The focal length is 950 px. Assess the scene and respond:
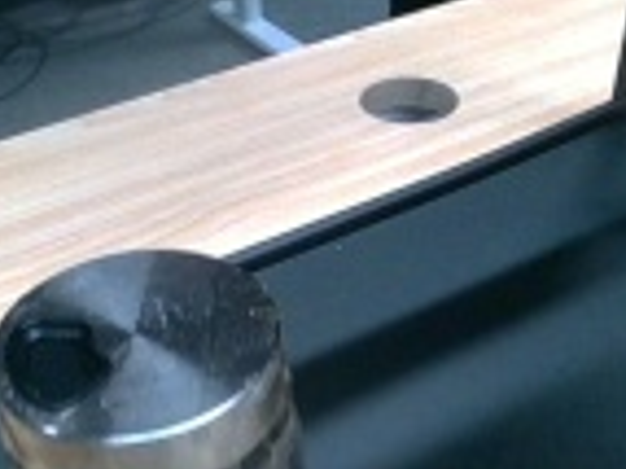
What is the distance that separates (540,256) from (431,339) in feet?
0.200

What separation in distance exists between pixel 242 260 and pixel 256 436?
7.26 inches

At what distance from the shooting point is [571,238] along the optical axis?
355 millimetres

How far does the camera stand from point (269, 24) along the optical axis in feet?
7.205

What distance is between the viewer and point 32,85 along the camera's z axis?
1.995 m

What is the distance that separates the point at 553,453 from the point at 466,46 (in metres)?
0.292

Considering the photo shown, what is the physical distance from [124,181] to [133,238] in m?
0.043

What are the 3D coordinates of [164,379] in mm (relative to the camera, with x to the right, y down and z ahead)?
(-26, 25, 162)

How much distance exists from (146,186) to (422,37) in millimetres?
195

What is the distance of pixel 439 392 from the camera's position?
0.294 meters

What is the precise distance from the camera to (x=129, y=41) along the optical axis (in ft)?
7.118

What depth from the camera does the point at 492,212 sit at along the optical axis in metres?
0.371

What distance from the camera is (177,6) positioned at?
2.346m

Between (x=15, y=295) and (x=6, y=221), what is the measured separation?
0.163ft

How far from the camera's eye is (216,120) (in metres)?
0.451

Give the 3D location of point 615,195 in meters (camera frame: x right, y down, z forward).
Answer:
(0.117, -0.015, 0.376)

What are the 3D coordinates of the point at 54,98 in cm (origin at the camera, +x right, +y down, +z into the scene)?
(-52.7, -27.4, 193.9)

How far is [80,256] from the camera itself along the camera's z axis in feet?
1.197
